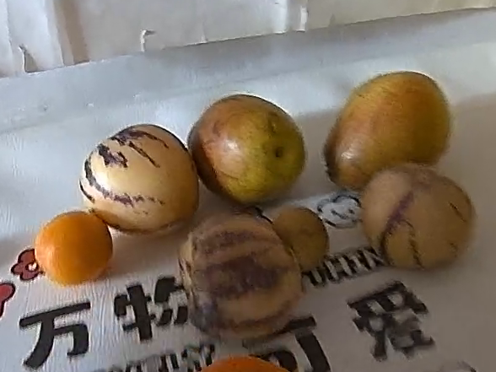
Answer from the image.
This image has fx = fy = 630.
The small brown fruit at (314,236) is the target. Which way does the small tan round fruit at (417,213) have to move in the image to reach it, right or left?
left
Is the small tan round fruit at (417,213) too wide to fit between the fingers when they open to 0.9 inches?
yes
